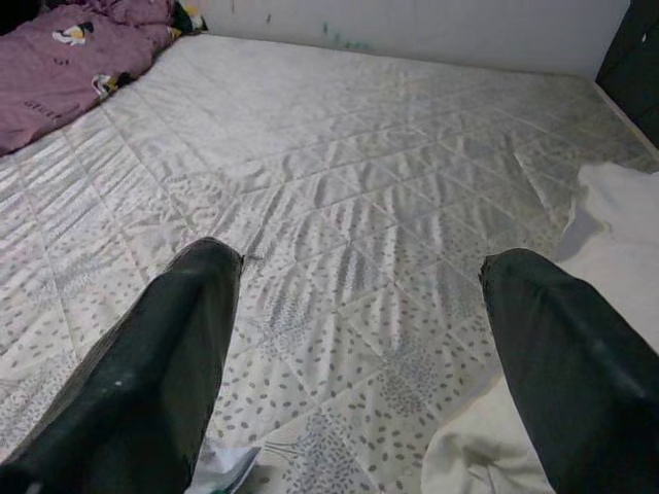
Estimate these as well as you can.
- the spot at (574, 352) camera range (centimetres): 6.7
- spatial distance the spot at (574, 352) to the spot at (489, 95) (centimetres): 118.0
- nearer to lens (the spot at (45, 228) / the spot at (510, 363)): spot at (510, 363)
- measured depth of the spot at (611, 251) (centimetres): 45.1
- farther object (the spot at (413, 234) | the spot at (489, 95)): spot at (489, 95)
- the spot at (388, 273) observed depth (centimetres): 59.1
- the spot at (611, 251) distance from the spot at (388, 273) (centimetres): 26.4
